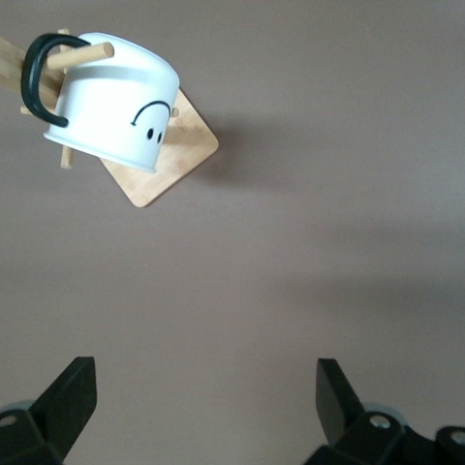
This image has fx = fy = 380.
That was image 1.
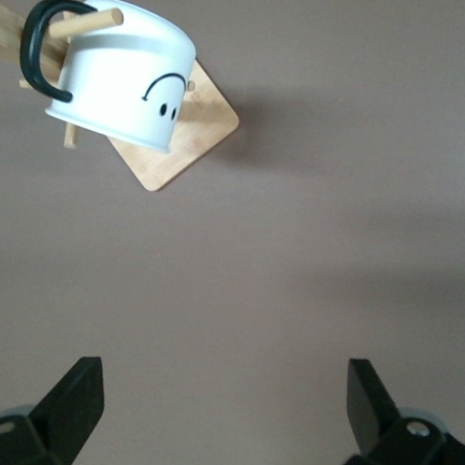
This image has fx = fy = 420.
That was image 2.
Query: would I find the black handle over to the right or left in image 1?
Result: Left.
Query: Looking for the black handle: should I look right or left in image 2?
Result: Left.
